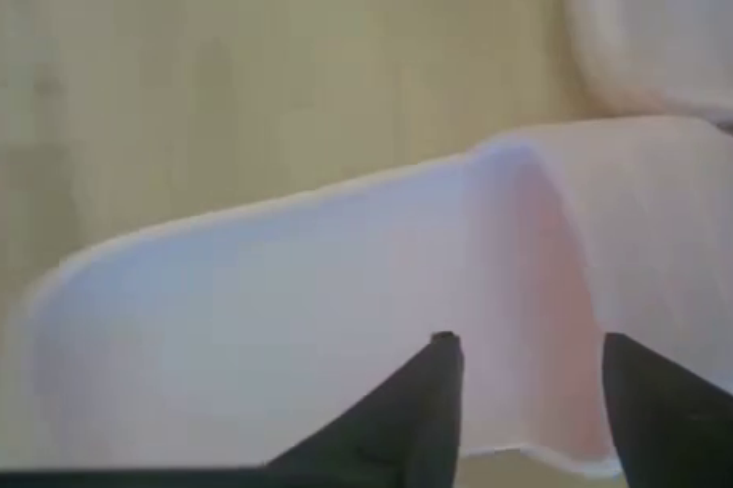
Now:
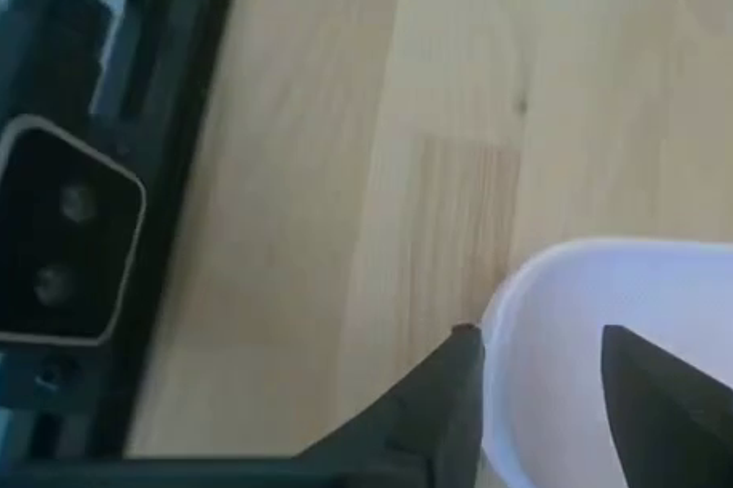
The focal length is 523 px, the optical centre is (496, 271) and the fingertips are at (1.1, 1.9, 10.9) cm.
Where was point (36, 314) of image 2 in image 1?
out of view
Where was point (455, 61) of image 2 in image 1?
out of view
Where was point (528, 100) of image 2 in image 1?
[53, 78]
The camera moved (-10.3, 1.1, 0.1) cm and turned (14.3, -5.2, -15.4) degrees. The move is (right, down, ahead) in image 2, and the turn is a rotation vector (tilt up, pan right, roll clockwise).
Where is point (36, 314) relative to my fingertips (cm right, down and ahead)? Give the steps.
Match in image 1: out of view, so can't triangulate
Depth by eye: about 10.8 cm
Right of the camera = (x - centre x) * depth / focal length = (36 - 496) * 10.8 / 523 = -9.5 cm
Down from the camera = (y - centre y) * depth / focal length = (314 - 271) * 10.8 / 523 = 0.9 cm
Offset = (right, down, depth) - fingertips = (-9.5, 0.9, 10.8) - (1.1, 1.9, 10.9) = (-10.6, -1.0, -0.1) cm
Between the fingers? no
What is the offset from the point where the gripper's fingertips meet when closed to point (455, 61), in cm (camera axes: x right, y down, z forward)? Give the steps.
Match in image 1: out of view, so can't triangulate
Depth by eye: about 17.2 cm
Right of the camera = (x - centre x) * depth / focal length = (455 - 496) * 17.2 / 523 = -1.3 cm
Down from the camera = (y - centre y) * depth / focal length = (61 - 271) * 17.2 / 523 = -6.9 cm
Offset = (right, down, depth) - fingertips = (-1.3, -6.9, 17.2) - (1.1, 1.9, 10.9) = (-2.4, -8.8, 6.3) cm
Between the fingers? no
